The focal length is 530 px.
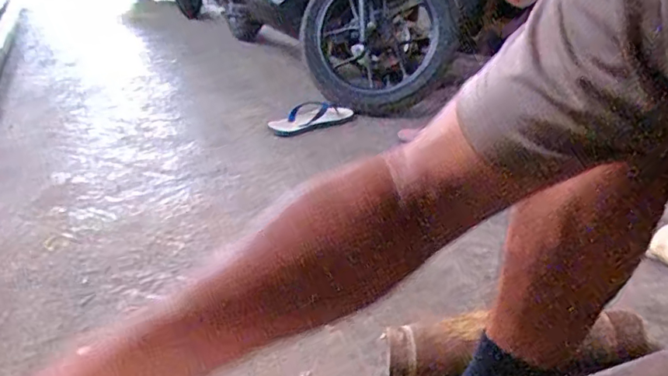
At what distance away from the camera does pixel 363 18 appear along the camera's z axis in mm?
1522

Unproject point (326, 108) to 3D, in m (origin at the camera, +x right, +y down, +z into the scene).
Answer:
(-0.021, -0.222, 1.489)

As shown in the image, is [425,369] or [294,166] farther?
[294,166]

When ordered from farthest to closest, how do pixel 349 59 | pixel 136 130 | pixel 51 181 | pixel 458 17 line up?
pixel 458 17, pixel 349 59, pixel 136 130, pixel 51 181

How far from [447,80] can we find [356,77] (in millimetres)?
354

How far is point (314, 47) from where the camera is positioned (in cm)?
155.5

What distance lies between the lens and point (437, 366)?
67.9cm

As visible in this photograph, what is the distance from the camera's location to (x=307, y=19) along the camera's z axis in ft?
4.99

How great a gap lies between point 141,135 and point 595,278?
3.839 ft

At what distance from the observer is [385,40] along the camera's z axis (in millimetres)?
1570

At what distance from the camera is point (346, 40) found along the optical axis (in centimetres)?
155.9

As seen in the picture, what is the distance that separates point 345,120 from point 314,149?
126 millimetres

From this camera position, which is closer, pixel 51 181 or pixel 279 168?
pixel 51 181

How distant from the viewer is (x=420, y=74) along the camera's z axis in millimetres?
1635

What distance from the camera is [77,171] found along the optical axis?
118.4 centimetres

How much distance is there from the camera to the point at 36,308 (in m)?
0.87

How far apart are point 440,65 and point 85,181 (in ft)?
3.62

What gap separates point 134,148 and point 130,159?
3.1 cm

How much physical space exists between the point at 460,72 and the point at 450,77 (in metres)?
0.06

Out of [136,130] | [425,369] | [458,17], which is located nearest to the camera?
[425,369]

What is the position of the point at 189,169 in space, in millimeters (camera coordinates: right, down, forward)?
(-339, -43, 1257)

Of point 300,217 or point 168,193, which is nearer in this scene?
point 300,217

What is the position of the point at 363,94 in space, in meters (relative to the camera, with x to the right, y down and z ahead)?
(0.088, -0.274, 1.566)
